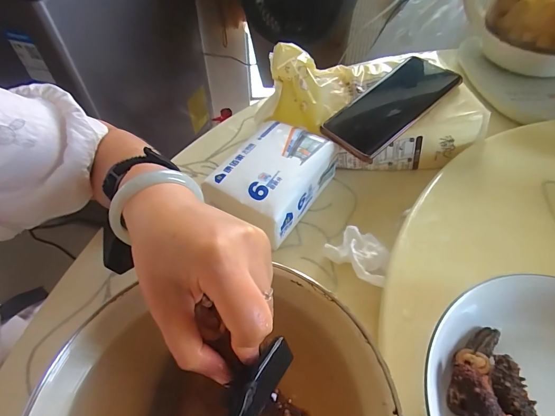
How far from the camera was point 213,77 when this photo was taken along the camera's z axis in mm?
1175

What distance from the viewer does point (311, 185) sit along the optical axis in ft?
1.132

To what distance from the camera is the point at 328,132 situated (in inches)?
14.62

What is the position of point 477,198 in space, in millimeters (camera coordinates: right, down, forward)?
(203, -9, 335)

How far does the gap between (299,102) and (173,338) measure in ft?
0.973

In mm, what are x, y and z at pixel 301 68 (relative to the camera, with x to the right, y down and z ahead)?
(28, -166, 395)

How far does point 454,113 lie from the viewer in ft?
1.197

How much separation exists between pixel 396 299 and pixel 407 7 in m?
0.587

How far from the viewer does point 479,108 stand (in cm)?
35.8

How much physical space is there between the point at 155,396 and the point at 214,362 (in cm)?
7.8

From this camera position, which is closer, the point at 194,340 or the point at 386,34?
the point at 194,340

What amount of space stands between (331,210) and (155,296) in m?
0.240

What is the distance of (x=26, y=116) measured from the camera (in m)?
0.273

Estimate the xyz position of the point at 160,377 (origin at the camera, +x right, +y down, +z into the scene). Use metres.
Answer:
(-0.081, 0.119, 0.231)

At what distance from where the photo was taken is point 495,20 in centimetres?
49.4

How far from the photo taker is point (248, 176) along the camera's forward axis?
1.078 feet

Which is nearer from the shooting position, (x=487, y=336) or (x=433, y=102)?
(x=487, y=336)

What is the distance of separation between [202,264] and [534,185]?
1.187 feet

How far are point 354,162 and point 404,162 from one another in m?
0.063

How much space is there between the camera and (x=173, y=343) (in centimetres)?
18.2

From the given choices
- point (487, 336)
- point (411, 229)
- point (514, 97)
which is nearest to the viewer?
point (487, 336)

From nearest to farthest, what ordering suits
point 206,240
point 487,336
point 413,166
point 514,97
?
point 206,240, point 487,336, point 413,166, point 514,97

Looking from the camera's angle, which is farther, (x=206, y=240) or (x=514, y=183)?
(x=514, y=183)
